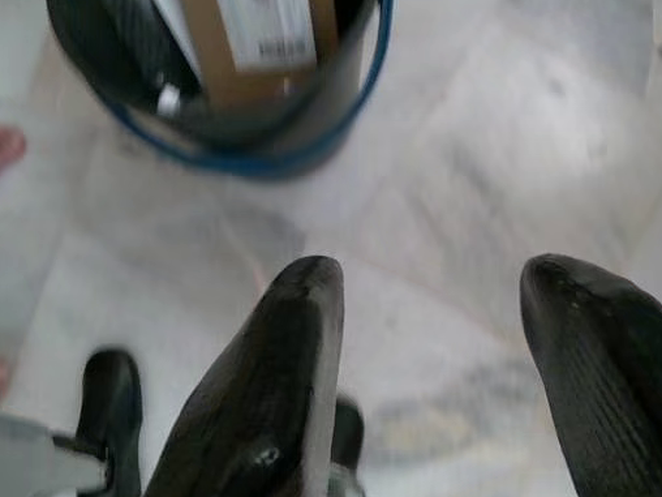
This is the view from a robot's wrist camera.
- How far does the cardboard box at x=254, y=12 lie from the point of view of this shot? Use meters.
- The camera is 0.494 meters from the cardboard box at x=254, y=12.
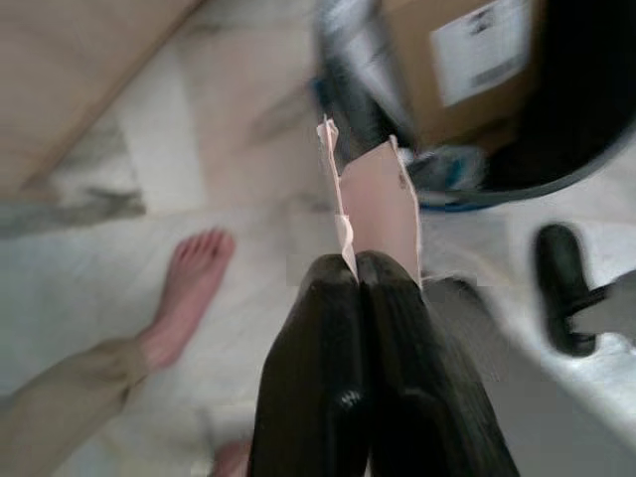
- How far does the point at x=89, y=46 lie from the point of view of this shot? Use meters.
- The camera is 0.488 meters from the point at x=89, y=46.
